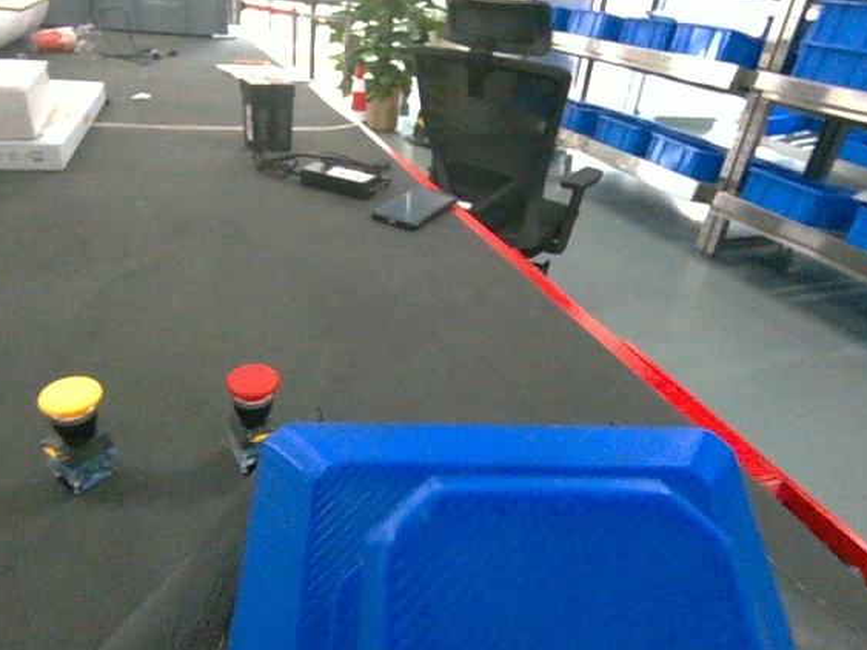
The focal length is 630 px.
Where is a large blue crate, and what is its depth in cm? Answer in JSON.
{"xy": [498, 544], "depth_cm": 6.5}
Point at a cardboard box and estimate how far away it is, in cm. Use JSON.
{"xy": [77, 100], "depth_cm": 128.6}
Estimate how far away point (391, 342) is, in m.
0.680
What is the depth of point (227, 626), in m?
0.072
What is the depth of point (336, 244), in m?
0.902
